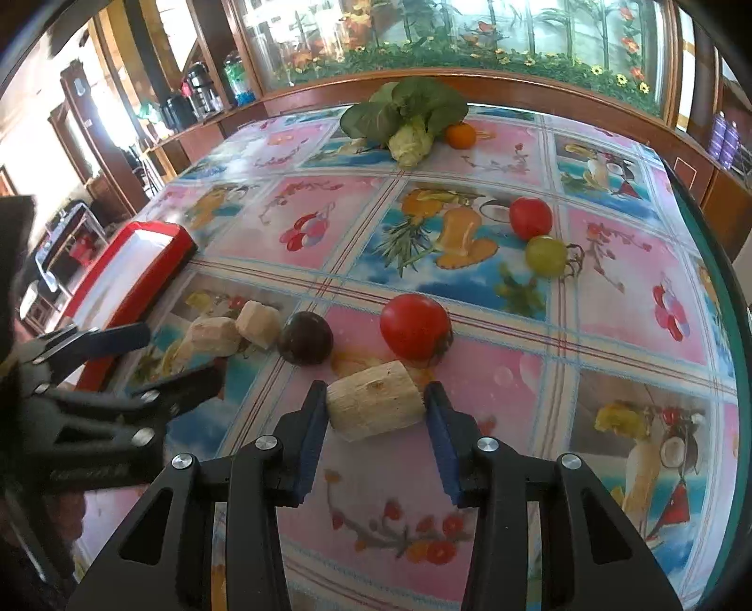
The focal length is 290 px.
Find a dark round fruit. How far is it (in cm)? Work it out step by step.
Pixel: (306, 338)
Edges: (284, 324), (328, 358)
Apparent size = √((328 - 284)² + (358 - 324)²) = 56 px
Actual size ≈ 2.8 cm
Depth = focal length · actual size / apparent size = 290 · 2.8 / 56 = 14.5 cm
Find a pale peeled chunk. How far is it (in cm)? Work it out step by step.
Pixel: (374, 404)
Edges: (364, 369), (383, 434)
Apparent size = √((383 - 364)² + (434 - 369)²) = 68 px
Actual size ≈ 2.6 cm
Depth = focal length · actual size / apparent size = 290 · 2.6 / 68 = 11.1 cm
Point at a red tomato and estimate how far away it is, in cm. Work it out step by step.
Pixel: (416, 326)
Edges: (385, 305), (445, 351)
Apparent size = √((445 - 385)² + (351 - 305)²) = 76 px
Actual size ≈ 3.6 cm
Depth = focal length · actual size / apparent size = 290 · 3.6 / 76 = 13.7 cm
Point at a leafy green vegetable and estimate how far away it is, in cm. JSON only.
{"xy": [407, 115], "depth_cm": 22.8}
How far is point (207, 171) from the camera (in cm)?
38.3
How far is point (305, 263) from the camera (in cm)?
19.6
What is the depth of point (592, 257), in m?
0.158
